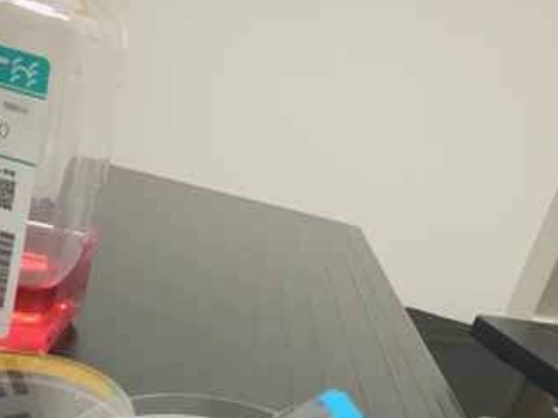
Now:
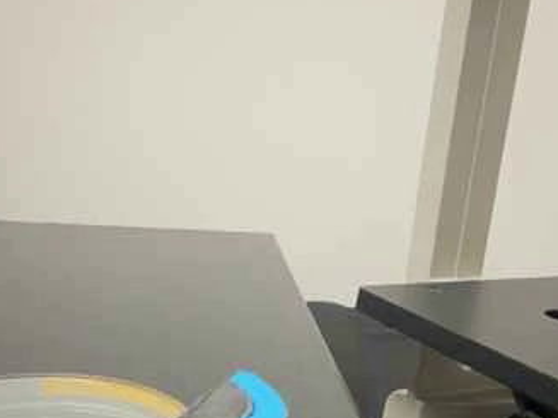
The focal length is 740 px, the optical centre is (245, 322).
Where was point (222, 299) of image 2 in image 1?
[329, 295]
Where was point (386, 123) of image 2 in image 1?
[476, 133]
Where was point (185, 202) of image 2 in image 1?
[260, 172]
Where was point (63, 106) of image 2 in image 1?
[162, 54]
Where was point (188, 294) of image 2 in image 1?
[296, 283]
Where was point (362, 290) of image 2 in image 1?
[479, 319]
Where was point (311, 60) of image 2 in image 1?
[416, 56]
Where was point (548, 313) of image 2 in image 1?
out of view
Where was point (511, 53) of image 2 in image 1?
out of view
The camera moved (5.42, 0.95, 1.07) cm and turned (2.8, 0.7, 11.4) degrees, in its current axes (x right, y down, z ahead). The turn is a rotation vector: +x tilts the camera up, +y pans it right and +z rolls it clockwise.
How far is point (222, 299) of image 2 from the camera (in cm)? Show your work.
Match in image 1: (329, 295)
Lens distortion: small
Without the rotation = (329, 295) rotated by (-2.8, -0.7, -11.4) degrees = (316, 316)
Shift in x = 316 − 222 = 94 px
Pixels from centre = 316 − 245 = 71 px
Depth = (focal length × move right − pixels from centre × move ahead) ÷ shift = (740 × 5.42 − 71 × 1.07) ÷ 94 = (4010.8 − 75.97) ÷ 94 = 3934.83 ÷ 94 = 41.9 cm
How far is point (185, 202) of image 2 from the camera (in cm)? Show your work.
Match in image 1: (260, 172)
Lens distortion: small
Without the rotation = (260, 172) rotated by (-2.8, -0.7, -11.4) degrees = (225, 210)
Shift in x = 225 − 185 = 40 px
Pixels from centre = 225 − 245 = -20 px
Depth = (focal length × move right − pixels from centre × move ahead) ÷ shift = (740 × 5.42 − (-20) × 1.07) ÷ 40 = (4010.8 − (-21.4)) ÷ 40 = 4032.2 ÷ 40 = 100.8 cm
